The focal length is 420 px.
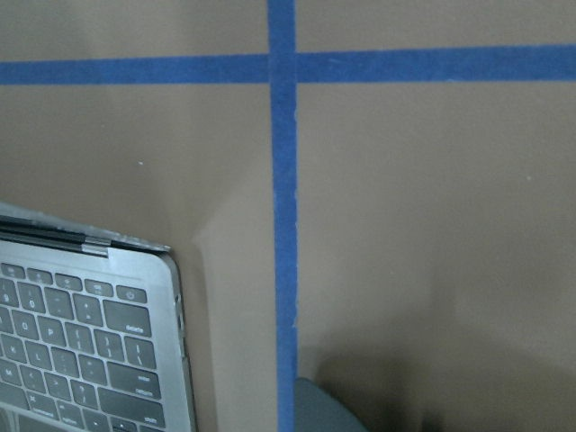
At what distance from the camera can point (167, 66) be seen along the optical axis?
162 millimetres

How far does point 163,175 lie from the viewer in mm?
179

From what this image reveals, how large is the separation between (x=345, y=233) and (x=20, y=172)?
16.6 cm

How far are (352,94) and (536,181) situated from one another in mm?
65

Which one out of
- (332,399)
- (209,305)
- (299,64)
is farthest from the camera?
(209,305)

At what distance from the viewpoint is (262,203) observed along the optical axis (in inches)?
6.57

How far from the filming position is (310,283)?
0.561ft

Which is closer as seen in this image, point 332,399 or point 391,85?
point 391,85

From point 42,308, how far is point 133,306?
0.062 meters

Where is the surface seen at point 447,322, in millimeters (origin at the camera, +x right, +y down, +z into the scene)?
(60, 41, 156)

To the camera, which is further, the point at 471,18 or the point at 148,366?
the point at 148,366

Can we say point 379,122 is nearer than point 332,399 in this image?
Yes

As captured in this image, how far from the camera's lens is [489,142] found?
13.2 cm

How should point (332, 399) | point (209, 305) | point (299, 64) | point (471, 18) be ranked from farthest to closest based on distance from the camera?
point (209, 305) → point (332, 399) → point (299, 64) → point (471, 18)

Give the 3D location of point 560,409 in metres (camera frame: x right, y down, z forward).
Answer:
(0.100, 0.072, 0.152)

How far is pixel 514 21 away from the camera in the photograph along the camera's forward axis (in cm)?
12.0

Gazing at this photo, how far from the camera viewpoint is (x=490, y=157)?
0.133 meters

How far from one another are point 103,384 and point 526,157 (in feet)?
0.740

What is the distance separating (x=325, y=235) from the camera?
0.162m

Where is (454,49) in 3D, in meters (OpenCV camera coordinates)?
(0.051, -0.051, 0.127)

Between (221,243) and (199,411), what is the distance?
101 mm

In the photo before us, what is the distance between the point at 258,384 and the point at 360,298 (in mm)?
72

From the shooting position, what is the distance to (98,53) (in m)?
0.171
